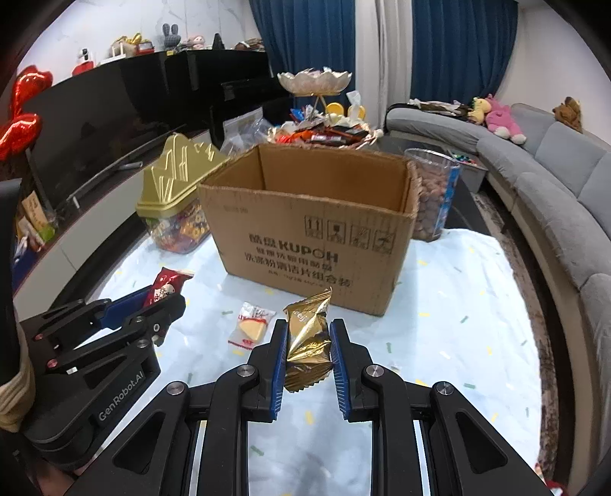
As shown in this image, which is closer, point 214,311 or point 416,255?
point 214,311

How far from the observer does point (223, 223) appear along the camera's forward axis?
0.26m

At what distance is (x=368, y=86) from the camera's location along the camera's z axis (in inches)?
73.90

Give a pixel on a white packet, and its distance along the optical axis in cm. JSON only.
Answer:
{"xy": [250, 330], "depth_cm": 26.7}

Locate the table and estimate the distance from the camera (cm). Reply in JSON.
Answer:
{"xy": [458, 305], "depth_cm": 28.0}

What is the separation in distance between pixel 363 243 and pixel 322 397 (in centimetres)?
16.0

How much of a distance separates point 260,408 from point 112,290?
437mm

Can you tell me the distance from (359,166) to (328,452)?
344 millimetres

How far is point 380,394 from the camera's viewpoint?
0.214 feet

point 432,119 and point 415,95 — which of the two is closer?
point 432,119

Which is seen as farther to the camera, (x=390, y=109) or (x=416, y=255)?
(x=390, y=109)

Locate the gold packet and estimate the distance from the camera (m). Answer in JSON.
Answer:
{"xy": [307, 336], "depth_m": 0.111}

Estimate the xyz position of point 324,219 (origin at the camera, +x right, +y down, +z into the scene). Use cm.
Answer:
(1.3, -3.8, 20.5)

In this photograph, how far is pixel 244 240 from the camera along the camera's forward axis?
0.27m

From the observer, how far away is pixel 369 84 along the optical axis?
6.113 ft

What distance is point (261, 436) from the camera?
0.18m

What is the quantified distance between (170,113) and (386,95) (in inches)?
80.53

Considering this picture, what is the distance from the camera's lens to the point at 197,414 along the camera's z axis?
2.36 inches

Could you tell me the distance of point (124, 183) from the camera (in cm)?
91.8

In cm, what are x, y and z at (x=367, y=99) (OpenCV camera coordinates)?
(61.1, -170.7, 198.3)
